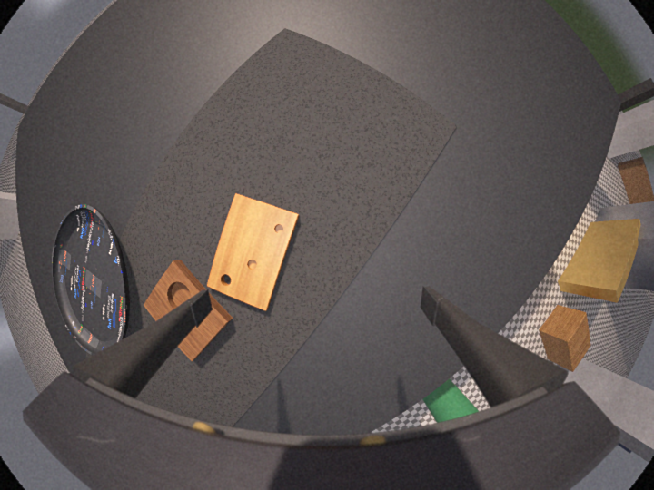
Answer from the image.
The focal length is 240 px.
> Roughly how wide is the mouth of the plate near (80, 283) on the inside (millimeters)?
189
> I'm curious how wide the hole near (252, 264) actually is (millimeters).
9
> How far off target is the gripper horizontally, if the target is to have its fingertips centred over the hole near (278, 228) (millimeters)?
53
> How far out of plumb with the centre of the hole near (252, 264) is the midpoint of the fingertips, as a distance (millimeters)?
59
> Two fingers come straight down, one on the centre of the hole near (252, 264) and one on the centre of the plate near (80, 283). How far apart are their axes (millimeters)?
246
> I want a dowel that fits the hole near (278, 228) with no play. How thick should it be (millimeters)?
8
